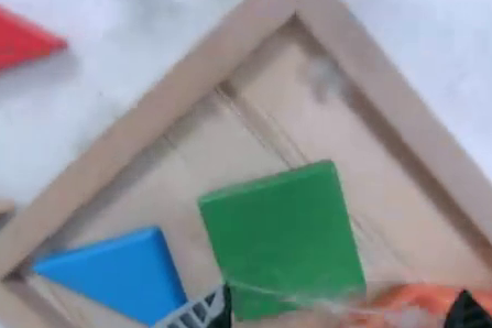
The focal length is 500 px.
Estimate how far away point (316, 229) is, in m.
0.132
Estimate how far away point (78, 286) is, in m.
0.139
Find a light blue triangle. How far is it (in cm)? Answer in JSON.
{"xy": [118, 274], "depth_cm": 13.7}
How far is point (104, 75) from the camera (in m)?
0.130
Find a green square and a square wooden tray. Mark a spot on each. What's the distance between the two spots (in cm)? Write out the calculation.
Green square: at (283, 234), depth ≈ 13.3 cm
Square wooden tray: at (393, 116), depth ≈ 12.7 cm
Difference across the image ≈ 4.1 cm
Depth difference = 13.3 − 12.7 = 0.6 cm
Straight-line distance = √(difference across the image² + depth difference²) = √(4.1² + 0.6²) = 4.1 cm
